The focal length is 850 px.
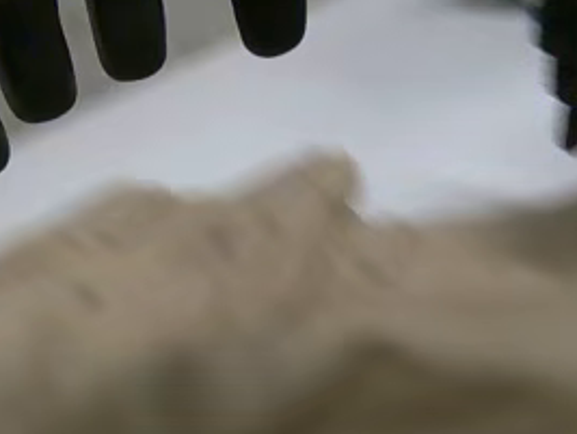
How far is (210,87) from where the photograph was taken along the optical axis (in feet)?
2.416

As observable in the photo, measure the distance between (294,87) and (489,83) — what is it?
0.524 feet

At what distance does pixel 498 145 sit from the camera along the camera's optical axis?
0.488m

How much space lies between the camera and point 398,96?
0.594 metres

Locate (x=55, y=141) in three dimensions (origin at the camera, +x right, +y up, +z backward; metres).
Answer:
(-0.194, 0.062, -0.716)

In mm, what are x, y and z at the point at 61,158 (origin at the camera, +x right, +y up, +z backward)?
(-178, 45, -673)

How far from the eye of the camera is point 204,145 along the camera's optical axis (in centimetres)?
61.0

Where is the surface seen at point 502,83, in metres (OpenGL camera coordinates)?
(0.140, 0.086, -0.572)

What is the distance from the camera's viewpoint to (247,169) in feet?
1.817

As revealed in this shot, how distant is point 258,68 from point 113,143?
0.500 ft

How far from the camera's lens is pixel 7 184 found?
0.653 m

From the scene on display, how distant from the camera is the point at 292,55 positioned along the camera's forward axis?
756mm

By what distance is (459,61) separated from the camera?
0.626m

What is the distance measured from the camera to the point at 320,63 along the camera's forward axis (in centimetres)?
70.7
